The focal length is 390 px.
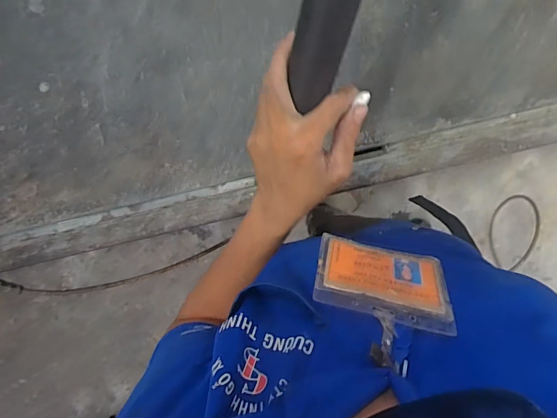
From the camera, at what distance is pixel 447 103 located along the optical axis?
64.7cm

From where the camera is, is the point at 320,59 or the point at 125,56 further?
the point at 125,56

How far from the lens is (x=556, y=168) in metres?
1.295

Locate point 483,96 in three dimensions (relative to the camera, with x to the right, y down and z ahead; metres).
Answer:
(0.336, -0.183, 0.637)

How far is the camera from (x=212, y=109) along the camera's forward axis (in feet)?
2.298

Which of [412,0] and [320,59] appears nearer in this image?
[320,59]

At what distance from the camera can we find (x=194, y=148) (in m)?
0.705

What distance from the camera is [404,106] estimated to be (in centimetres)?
65.4

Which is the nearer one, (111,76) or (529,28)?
(529,28)

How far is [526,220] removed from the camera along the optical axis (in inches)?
53.16

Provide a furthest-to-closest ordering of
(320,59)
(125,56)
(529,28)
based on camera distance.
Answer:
1. (125,56)
2. (529,28)
3. (320,59)

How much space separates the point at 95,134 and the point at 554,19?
0.801m

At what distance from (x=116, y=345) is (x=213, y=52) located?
145.2 cm

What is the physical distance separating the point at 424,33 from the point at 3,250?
3.049 ft

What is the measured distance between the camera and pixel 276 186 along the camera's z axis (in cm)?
34.1

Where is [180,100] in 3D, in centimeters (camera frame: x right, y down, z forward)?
(-17.5, -19.5, 70.0)

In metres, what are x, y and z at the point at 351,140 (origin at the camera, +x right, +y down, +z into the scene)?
(0.061, -0.058, 0.327)

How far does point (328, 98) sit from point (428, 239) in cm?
20.1

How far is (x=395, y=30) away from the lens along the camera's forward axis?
640mm

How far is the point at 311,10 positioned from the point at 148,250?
56.81 inches

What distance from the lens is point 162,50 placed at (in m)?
0.694

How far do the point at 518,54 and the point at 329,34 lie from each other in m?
0.515

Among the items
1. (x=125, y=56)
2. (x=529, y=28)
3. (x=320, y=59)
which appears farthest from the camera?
(x=125, y=56)
